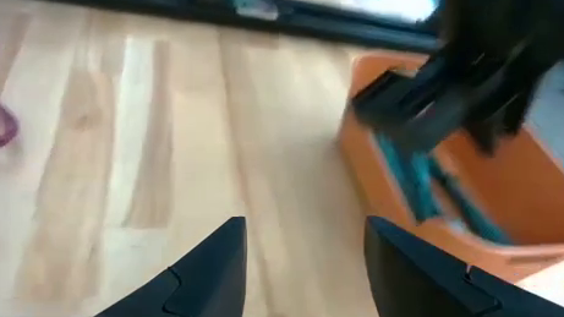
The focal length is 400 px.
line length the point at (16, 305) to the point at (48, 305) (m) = 0.015
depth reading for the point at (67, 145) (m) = 0.293
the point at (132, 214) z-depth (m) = 0.266
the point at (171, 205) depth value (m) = 0.280
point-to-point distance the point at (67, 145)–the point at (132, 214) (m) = 0.080
